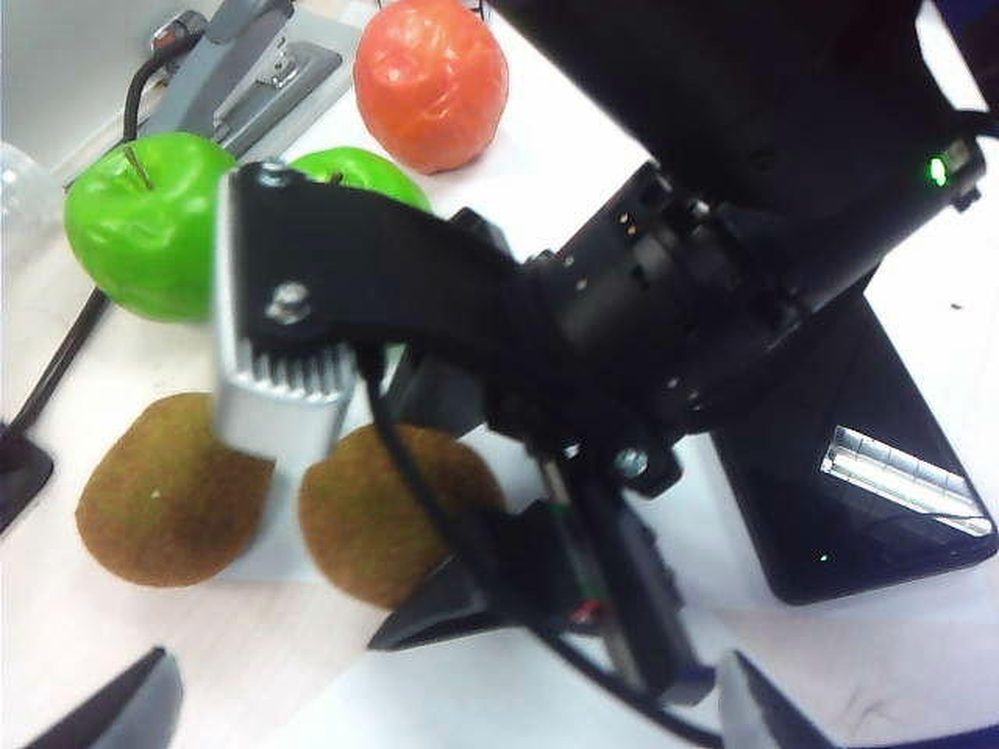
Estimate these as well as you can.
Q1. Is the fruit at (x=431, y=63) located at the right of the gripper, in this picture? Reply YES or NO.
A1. NO

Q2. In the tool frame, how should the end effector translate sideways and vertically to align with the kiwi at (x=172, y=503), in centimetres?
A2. 10.5cm left, 7.2cm down

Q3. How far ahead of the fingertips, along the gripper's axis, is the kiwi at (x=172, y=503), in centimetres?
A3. 12.1cm

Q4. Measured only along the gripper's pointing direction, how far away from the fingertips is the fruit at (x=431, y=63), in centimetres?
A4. 27.6cm

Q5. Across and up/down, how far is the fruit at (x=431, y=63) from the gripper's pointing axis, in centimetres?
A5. 2.9cm left, 4.8cm up

